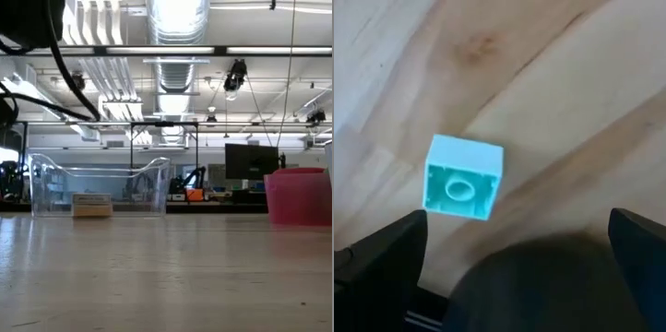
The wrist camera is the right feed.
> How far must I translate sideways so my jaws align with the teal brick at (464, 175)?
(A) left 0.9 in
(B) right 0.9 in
(A)
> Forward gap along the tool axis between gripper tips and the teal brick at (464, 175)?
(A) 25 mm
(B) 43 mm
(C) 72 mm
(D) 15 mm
(A)
